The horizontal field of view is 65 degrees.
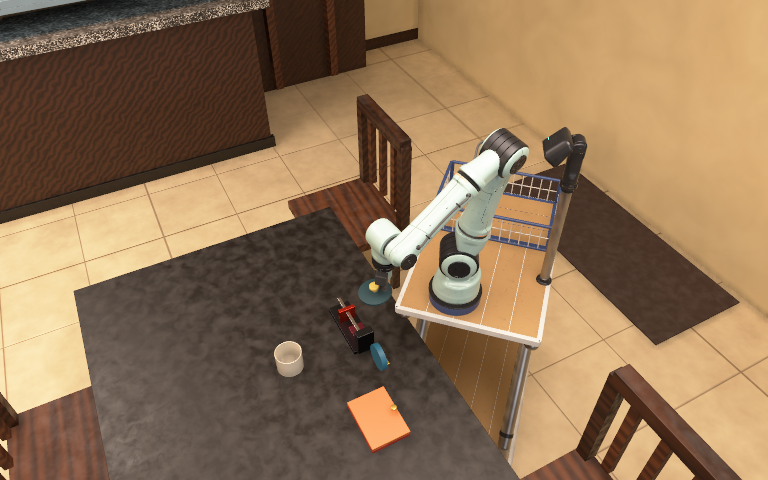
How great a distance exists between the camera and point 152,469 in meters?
1.78

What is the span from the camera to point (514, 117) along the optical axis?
14.922ft

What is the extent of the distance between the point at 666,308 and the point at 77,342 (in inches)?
119.63

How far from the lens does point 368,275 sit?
2340mm

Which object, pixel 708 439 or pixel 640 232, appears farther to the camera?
pixel 640 232

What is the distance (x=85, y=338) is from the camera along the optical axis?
2.13 m

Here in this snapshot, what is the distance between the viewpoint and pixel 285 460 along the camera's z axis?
179.7 cm

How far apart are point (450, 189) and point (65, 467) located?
5.537 feet

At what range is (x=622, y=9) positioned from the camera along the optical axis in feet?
10.96

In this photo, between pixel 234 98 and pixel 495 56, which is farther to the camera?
pixel 495 56

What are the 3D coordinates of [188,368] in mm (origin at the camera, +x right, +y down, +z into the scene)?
(-658, 433, 2035)

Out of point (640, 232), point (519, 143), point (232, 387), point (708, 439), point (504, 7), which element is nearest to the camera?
point (519, 143)

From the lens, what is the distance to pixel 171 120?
3831 mm

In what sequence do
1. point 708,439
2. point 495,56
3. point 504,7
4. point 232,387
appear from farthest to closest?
point 495,56
point 504,7
point 708,439
point 232,387

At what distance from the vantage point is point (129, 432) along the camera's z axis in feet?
6.12

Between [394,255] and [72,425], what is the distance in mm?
1527

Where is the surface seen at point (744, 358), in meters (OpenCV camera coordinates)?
(1.765, 0.580, 2.961)

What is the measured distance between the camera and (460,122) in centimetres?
450.3

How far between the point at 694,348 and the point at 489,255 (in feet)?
5.09

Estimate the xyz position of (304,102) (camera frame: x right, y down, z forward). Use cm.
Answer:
(-62.1, -107.4, 472.3)

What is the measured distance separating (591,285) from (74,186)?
3.18m

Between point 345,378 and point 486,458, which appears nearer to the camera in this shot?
point 486,458

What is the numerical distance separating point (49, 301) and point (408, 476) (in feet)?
7.95
